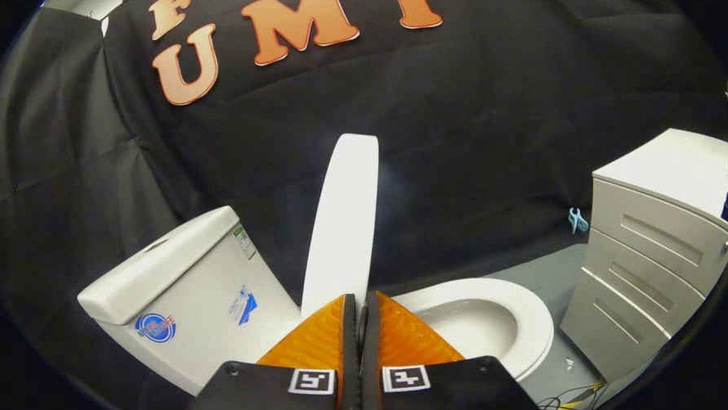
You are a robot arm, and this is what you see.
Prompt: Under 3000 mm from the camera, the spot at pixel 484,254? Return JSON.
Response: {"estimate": true}

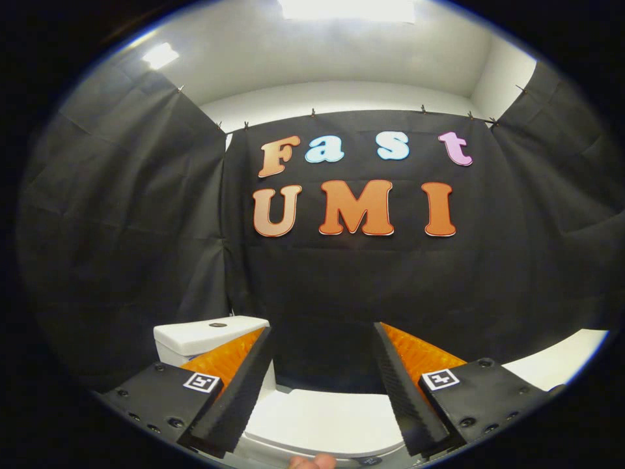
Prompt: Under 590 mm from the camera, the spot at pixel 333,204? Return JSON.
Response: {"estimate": false}

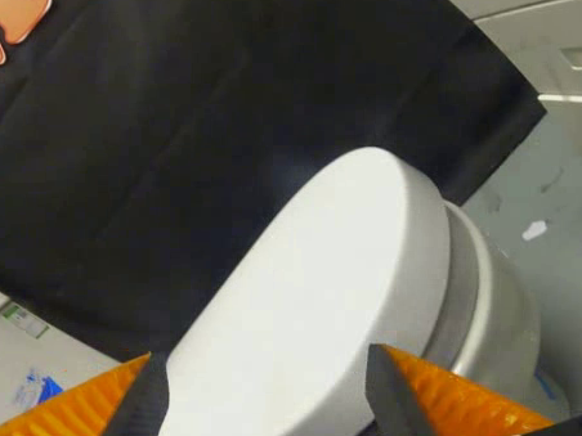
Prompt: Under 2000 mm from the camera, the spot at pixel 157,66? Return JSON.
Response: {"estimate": true}

